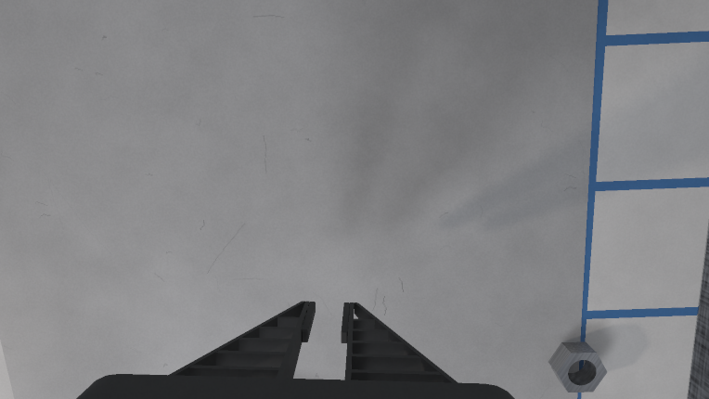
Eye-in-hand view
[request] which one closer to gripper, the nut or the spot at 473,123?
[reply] The spot at 473,123.
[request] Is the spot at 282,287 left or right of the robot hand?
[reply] Left.
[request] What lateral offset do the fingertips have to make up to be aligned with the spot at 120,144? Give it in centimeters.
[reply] Left by 8.9 centimetres.
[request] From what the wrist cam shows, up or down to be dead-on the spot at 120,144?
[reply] Up.
